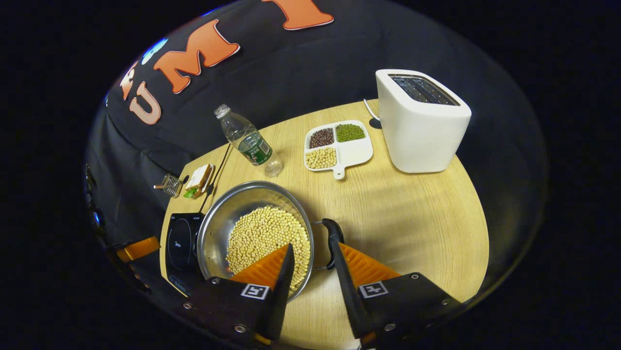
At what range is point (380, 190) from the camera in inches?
10.44

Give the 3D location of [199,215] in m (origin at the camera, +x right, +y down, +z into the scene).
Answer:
(-0.300, 0.111, 0.324)

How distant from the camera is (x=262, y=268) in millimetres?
94

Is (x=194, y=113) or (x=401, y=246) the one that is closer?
(x=401, y=246)

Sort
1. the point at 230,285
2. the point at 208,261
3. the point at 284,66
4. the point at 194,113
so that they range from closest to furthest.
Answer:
1. the point at 230,285
2. the point at 208,261
3. the point at 284,66
4. the point at 194,113

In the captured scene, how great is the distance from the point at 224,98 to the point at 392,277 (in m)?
0.735

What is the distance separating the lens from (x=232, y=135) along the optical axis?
0.268m

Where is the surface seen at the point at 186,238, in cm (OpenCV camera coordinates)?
(-34.3, 18.4, 28.9)

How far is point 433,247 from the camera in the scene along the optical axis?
17.0 cm

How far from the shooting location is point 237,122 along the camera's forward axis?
0.261 meters

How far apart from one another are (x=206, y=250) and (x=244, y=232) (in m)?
0.110

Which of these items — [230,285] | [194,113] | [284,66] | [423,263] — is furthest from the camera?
[194,113]

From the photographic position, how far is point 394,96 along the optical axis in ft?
0.540

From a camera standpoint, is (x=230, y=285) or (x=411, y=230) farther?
(x=411, y=230)

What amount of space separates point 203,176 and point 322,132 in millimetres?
432

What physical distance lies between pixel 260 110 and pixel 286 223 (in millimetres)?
511

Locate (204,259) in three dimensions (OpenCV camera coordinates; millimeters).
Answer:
(-233, 198, 232)

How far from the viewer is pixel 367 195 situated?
10.55 inches

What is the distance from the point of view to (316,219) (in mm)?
275

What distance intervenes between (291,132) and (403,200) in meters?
0.380

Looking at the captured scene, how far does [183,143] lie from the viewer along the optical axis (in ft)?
2.299

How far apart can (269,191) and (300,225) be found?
0.295 feet

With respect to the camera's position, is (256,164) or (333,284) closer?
(333,284)
